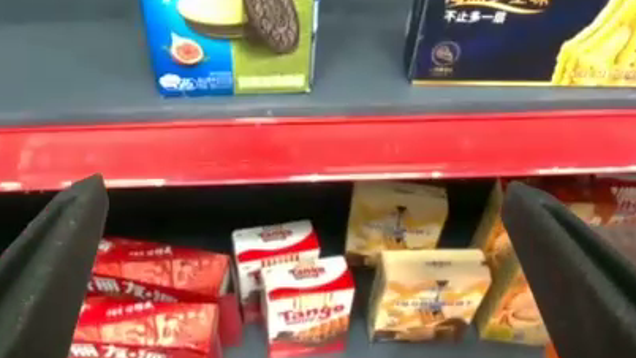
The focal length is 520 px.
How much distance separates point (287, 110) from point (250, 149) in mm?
30

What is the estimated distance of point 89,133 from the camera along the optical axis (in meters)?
0.269

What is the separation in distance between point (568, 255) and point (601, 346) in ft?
0.057

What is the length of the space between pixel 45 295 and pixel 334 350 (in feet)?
1.506

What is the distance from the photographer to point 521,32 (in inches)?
10.78

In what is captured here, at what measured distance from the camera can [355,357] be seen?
50.9 cm

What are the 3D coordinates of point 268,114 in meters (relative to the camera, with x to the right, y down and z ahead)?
(-0.028, -0.033, 0.272)

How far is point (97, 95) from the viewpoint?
10.91 inches

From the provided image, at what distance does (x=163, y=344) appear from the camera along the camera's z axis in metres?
0.411

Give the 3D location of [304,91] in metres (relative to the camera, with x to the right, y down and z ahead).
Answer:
(-0.009, -0.046, 0.278)

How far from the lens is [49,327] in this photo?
0.084 metres

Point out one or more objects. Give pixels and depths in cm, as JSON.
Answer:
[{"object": "dark wafer box", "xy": [559, 5], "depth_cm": 26.6}, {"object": "blue-and-green cookie box", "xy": [227, 5], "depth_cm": 24.4}]

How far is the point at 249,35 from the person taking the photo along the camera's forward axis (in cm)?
25.4

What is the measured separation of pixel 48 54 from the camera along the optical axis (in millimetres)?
305
